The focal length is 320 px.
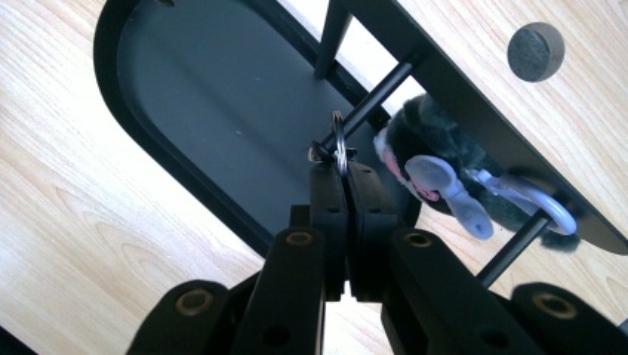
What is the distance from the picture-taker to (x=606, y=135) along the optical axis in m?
0.288

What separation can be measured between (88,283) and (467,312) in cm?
34.6

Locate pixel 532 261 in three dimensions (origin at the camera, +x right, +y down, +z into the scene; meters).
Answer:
(0.207, 0.079, 0.302)

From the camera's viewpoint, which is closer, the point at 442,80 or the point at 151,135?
the point at 442,80

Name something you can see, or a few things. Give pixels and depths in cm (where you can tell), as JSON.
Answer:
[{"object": "plush charm", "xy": [433, 159], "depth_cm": 14.7}, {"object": "key ring", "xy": [338, 141]}]

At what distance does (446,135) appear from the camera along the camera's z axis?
13.7 centimetres

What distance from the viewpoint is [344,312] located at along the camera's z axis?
30.3 centimetres

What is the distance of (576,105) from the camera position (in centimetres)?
28.4

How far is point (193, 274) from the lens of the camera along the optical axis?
0.296 metres

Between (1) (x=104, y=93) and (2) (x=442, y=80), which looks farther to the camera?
(1) (x=104, y=93)

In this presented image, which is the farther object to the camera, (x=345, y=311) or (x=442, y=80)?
(x=345, y=311)

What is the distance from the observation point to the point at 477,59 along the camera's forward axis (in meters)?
0.277

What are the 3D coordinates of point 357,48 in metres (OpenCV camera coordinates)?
(0.038, -0.110, 0.273)

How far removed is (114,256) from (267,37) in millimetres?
238

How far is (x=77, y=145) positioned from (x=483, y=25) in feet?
1.199

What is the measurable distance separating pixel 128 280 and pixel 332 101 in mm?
247

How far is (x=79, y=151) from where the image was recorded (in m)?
0.280

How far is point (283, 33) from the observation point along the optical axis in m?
0.267
